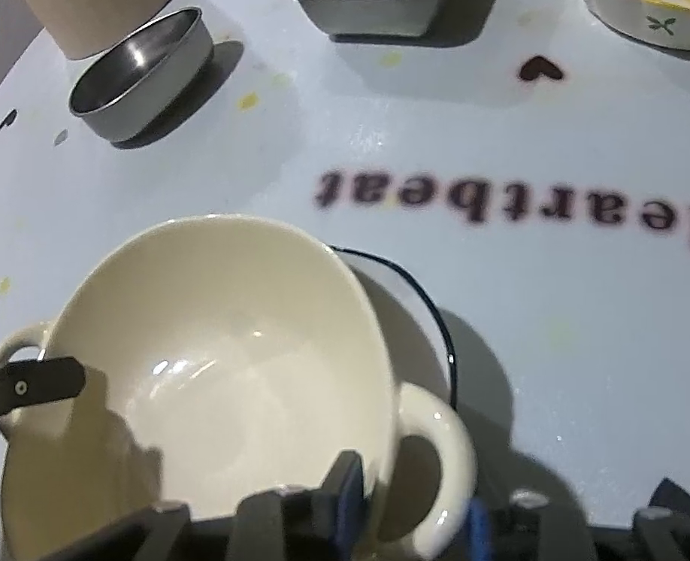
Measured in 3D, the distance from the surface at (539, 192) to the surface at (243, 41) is 0.28m.
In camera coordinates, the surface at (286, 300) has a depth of 0.21m.
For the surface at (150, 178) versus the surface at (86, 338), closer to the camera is the surface at (86, 338).
